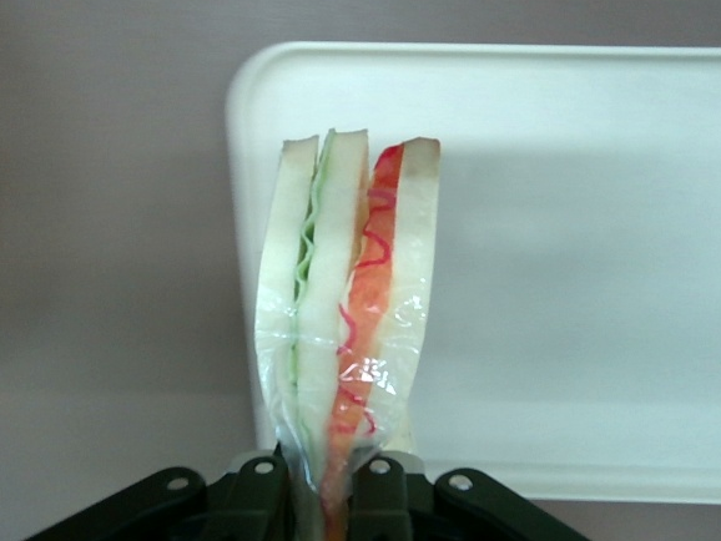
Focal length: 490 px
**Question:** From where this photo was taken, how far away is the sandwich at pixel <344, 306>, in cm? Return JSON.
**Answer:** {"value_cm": 12.2}

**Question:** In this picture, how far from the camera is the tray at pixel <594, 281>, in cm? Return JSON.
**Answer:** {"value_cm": 26.2}

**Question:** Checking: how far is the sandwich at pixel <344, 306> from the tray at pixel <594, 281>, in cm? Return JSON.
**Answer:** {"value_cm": 19.3}

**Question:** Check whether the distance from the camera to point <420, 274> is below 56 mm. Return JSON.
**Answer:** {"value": false}

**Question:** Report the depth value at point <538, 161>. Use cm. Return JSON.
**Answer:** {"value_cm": 24.1}

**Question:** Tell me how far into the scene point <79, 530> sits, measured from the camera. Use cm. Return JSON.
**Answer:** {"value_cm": 9.5}

